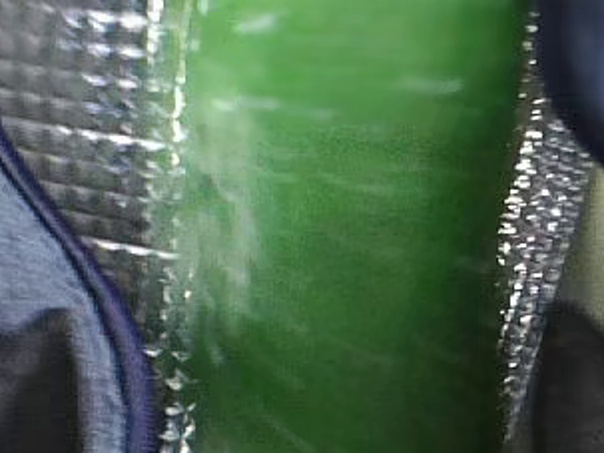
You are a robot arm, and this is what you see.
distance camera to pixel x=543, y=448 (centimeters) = 11.4
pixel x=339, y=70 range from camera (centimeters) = 9.6
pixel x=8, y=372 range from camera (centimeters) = 9.9
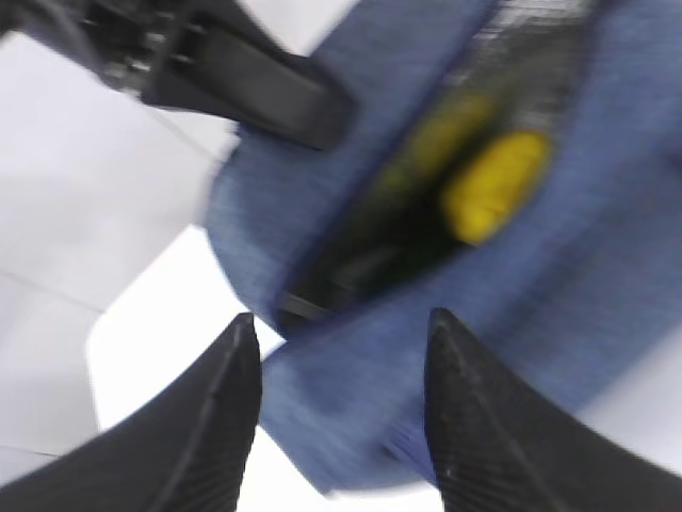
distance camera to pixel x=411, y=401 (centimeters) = 17.2
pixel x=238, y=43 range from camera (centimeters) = 14.8
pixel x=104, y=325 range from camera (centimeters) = 53.6
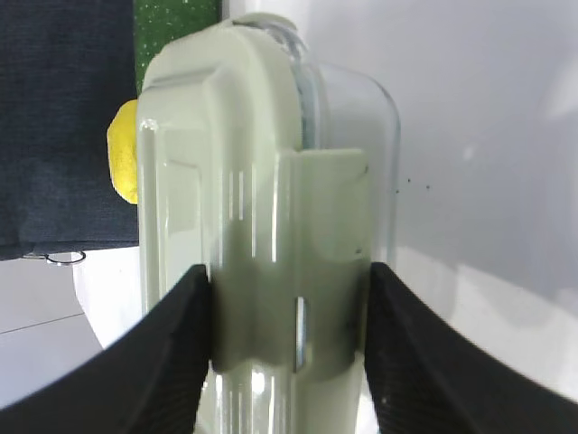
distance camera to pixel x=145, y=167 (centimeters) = 14.6
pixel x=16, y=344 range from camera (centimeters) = 116.5
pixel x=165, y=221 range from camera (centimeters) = 13.9
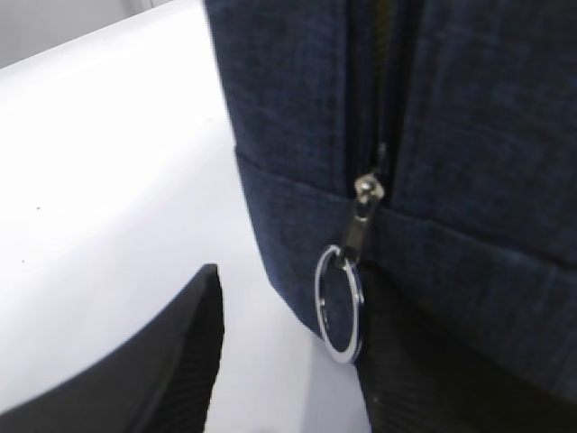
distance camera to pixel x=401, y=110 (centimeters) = 8.0
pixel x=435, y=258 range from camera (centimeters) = 9.6
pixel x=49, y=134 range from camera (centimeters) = 37.7
